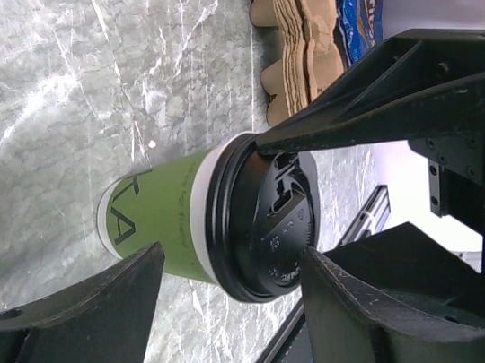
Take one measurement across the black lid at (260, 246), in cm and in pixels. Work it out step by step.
Real size ≈ 7.1 cm
Edge pixels: (256, 302), (267, 156)
Size in the image = √((267 - 256)² + (302 - 156)²) = 146 px
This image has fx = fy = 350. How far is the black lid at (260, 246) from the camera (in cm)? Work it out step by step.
Distance from the camera = focal length · real size / size in the image = 350 · 7.1 / 146 = 17.0 cm
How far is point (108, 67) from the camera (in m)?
0.24
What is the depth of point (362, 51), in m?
0.48
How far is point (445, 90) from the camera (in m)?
0.11
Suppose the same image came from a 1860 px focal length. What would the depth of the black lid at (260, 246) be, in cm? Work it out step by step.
Distance from the camera = focal length · real size / size in the image = 1860 · 7.1 / 146 = 90.5 cm
